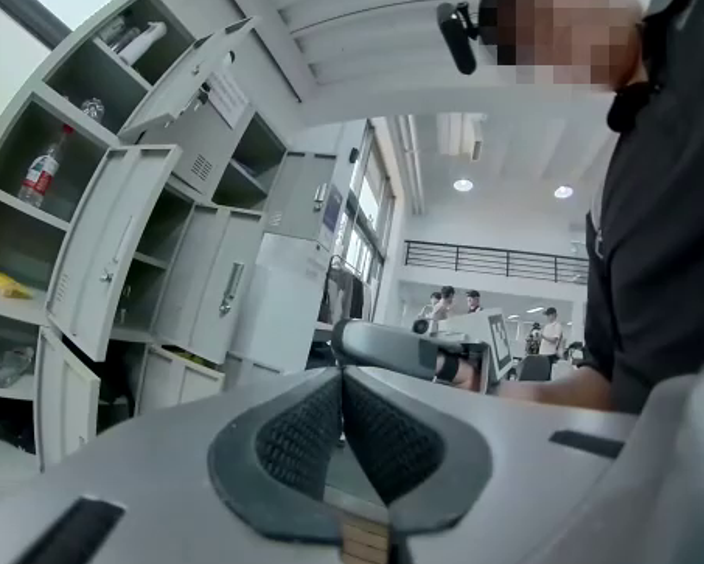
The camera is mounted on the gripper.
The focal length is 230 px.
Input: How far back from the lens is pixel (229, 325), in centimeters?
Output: It's about 56.6cm away.
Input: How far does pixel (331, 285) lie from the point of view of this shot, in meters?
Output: It's 2.555m away.
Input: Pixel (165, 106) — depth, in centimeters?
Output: The depth is 32.9cm.
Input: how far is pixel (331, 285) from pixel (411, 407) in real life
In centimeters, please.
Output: ~249.0cm
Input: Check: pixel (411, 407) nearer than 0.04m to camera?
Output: no
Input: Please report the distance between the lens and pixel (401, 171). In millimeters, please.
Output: 5280mm or so.
